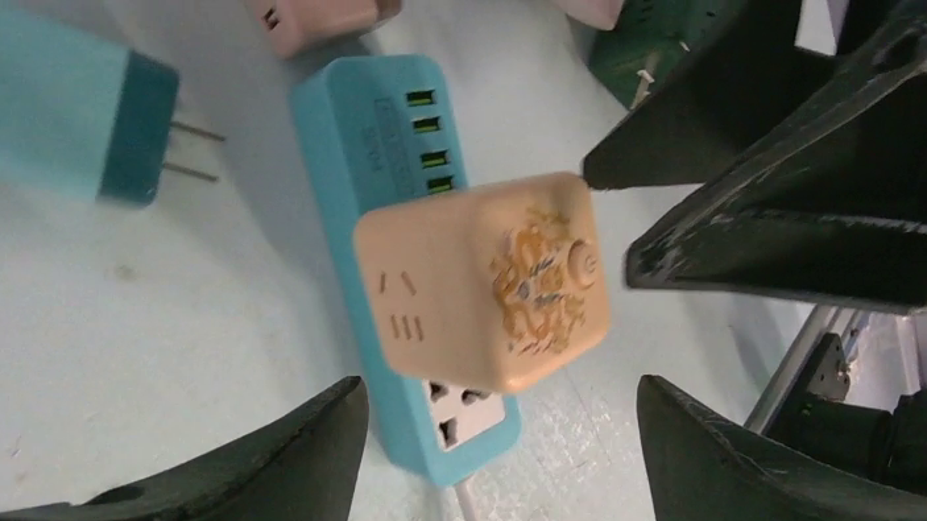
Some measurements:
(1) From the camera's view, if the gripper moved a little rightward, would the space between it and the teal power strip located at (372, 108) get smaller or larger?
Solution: larger
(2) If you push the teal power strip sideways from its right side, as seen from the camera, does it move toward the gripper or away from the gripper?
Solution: away from the gripper
